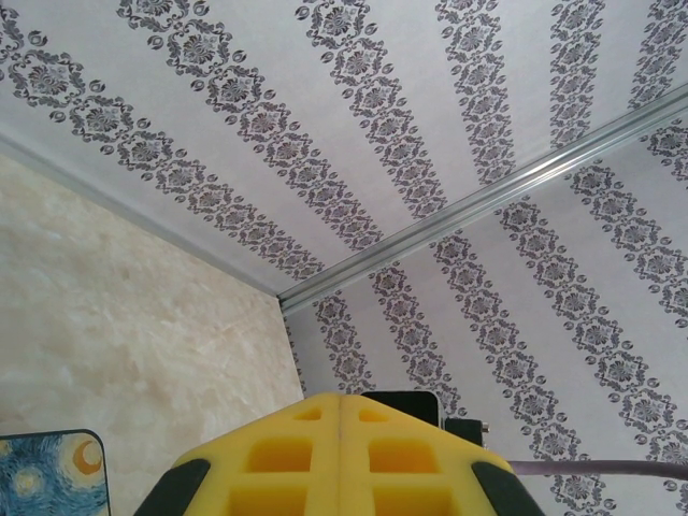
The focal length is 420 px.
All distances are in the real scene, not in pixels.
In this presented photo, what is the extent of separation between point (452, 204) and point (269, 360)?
1.451 feet

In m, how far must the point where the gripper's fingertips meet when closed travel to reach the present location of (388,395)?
0.125

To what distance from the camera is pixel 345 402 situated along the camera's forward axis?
0.279 ft

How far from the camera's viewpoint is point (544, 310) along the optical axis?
27.56 inches

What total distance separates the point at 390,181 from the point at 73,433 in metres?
0.557

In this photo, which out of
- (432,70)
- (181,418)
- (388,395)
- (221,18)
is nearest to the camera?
(388,395)

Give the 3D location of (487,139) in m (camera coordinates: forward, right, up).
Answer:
(0.680, 0.243, 0.197)

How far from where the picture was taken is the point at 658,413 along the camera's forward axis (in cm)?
59.0

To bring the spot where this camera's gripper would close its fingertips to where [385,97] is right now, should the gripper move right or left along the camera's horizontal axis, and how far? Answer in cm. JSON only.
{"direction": "right", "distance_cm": 6.2}

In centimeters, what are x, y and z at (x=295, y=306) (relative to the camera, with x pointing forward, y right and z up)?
(88.7, -8.7, -9.5)

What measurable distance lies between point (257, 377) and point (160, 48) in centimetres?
44.3

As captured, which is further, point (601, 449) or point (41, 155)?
point (601, 449)

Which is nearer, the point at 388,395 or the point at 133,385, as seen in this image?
the point at 388,395

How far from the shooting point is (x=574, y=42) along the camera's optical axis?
56.6 centimetres

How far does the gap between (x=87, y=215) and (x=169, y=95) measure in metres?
0.161

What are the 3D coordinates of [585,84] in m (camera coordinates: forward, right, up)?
(0.640, 0.381, 0.271)

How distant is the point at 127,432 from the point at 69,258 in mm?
178

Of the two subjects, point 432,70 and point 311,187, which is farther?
point 311,187

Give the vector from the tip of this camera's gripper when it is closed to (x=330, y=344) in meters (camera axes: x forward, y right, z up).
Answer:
(0.742, -0.013, -0.129)

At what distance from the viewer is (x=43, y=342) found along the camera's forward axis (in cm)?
35.0

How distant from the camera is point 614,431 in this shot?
0.603m

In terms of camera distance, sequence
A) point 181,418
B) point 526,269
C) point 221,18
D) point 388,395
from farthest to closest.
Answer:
point 526,269, point 181,418, point 221,18, point 388,395

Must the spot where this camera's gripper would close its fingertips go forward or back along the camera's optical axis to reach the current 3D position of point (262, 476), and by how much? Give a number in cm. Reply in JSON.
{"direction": "back", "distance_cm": 3.4}

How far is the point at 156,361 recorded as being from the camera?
45.7 centimetres

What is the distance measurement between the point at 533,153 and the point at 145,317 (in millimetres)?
676

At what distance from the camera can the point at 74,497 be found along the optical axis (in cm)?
24.2

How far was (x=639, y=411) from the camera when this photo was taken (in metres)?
0.600
